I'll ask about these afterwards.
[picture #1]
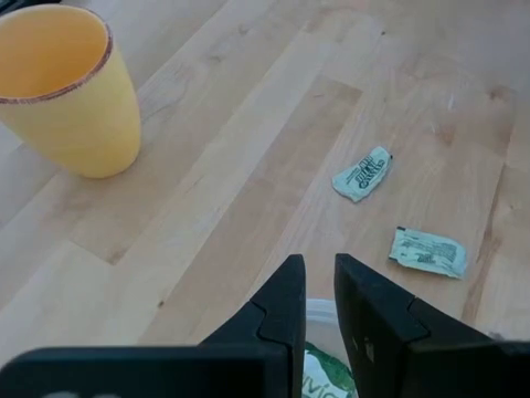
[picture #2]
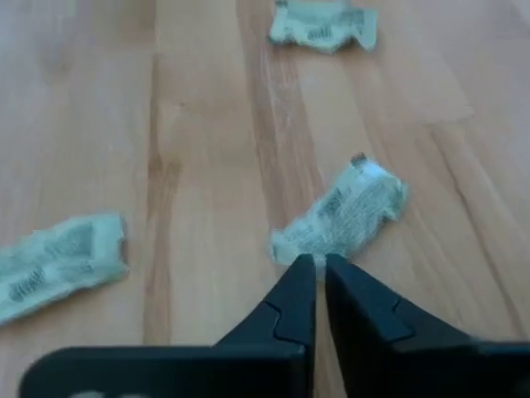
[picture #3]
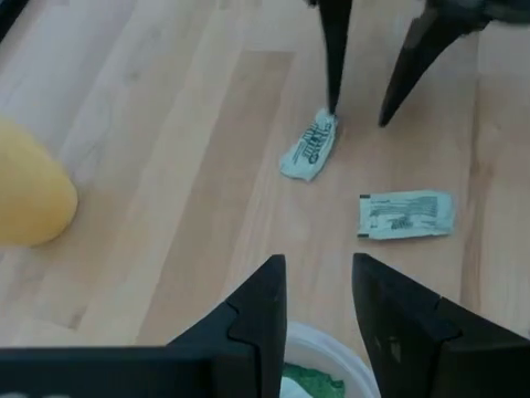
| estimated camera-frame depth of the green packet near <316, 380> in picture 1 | 0.217 meters |
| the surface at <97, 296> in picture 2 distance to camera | 0.129 meters |
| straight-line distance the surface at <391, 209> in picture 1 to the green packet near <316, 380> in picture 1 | 0.139 meters |
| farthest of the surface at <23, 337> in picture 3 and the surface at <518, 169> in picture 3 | the surface at <23, 337> in picture 3 |
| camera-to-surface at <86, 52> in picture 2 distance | 0.203 meters |
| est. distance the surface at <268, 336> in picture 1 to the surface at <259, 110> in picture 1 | 0.291 meters |
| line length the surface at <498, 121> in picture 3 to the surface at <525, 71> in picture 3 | 0.046 meters |
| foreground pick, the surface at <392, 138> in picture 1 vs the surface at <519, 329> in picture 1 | the surface at <519, 329> in picture 1 |
